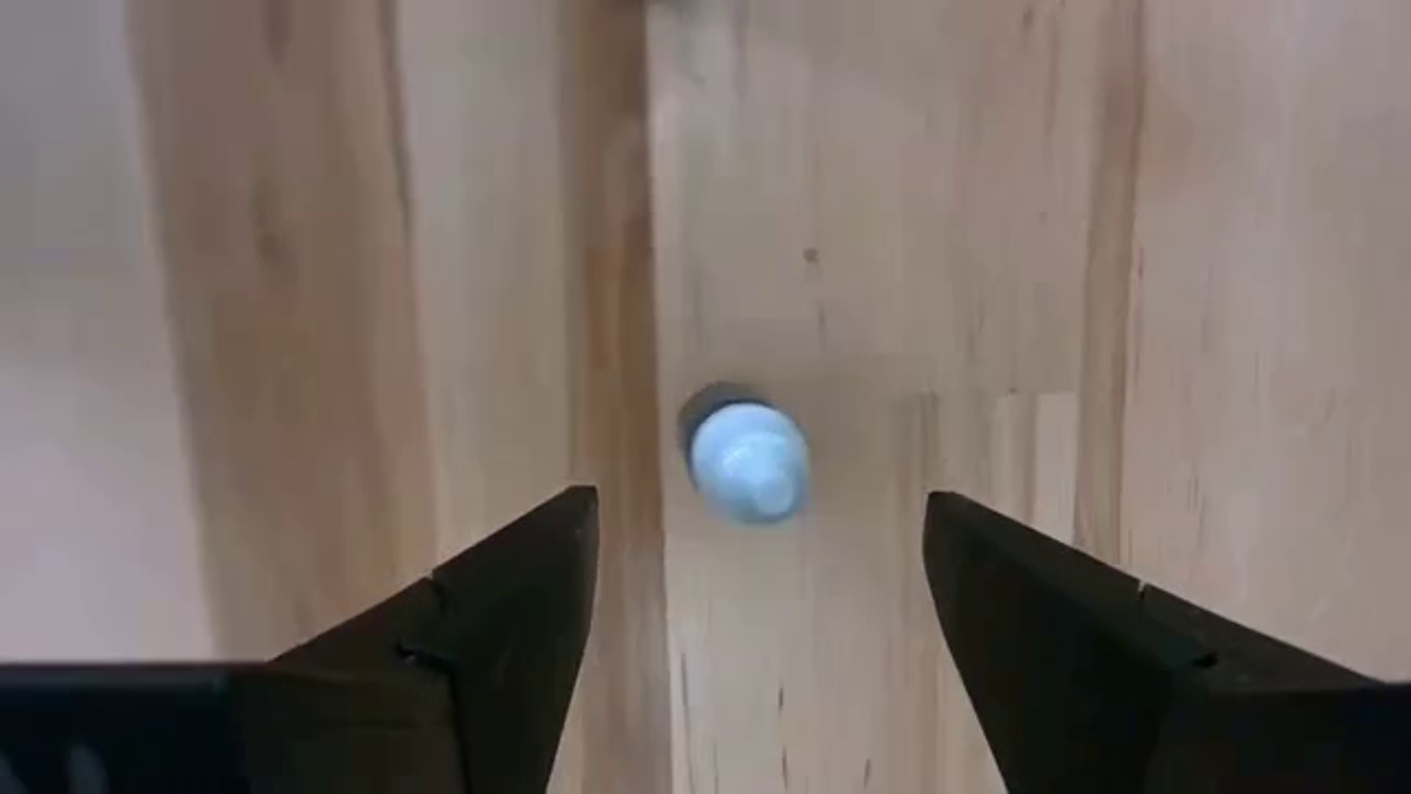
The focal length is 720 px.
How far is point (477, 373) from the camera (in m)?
0.135
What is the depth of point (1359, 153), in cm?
15.0
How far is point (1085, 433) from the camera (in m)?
0.152
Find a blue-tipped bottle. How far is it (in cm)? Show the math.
Location: (741, 440)
Endpoints: (686, 454), (808, 454)
Apparent span = 808 − 686 = 122 px
Physical span ≈ 1.9 cm
Distance from the camera = focal length × physical span / apparent span = 720 × 1.9 / 122 = 11.2 cm
